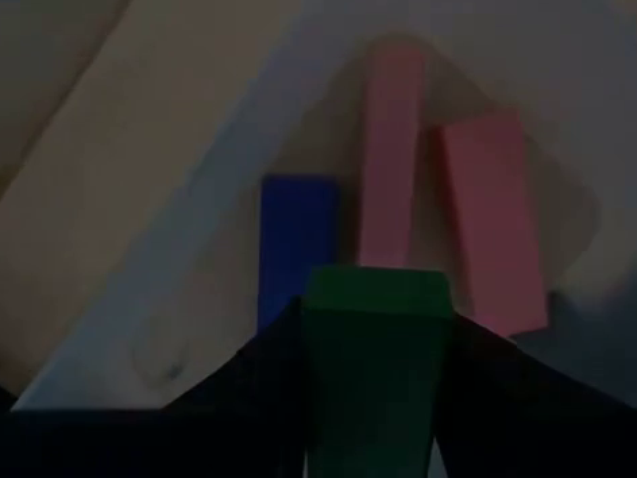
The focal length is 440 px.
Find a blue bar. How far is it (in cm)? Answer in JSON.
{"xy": [294, 242], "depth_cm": 13.9}
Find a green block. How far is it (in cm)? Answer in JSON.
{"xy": [373, 357], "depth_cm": 7.5}
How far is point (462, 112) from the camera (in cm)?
14.9
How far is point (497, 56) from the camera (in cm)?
14.5
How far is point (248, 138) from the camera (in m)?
0.15
